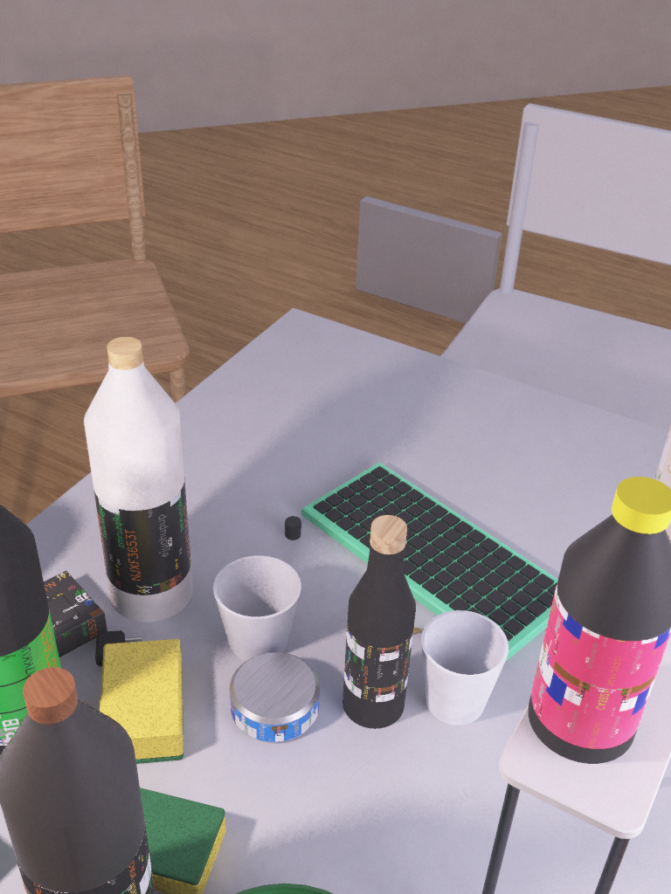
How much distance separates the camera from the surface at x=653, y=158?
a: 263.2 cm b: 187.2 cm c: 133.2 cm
b
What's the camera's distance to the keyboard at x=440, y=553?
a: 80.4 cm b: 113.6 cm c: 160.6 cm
b
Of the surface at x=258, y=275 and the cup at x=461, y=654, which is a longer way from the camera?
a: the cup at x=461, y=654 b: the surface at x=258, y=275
b
